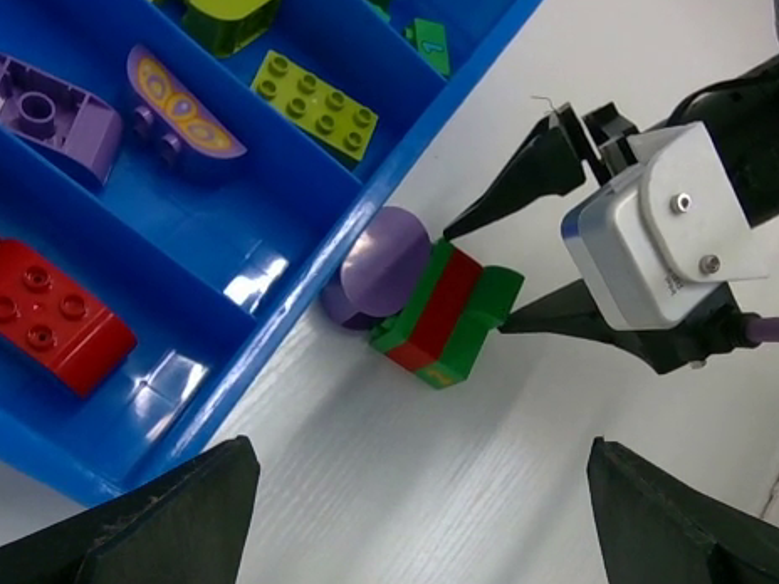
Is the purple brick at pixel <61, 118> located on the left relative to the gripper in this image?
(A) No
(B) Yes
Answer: B
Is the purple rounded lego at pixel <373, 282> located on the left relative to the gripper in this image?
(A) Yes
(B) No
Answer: A
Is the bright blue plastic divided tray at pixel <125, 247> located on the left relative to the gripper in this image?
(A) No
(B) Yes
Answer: B
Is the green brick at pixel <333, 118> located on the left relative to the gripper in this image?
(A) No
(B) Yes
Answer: B
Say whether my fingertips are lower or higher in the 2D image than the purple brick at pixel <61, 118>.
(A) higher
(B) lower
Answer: B
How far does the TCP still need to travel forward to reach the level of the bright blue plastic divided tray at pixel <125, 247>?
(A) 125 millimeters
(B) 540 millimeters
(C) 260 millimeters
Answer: A
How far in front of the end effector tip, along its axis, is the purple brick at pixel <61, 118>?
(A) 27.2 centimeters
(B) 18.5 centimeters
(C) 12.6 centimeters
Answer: B
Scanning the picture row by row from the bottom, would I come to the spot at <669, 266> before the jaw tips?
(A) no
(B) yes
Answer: A
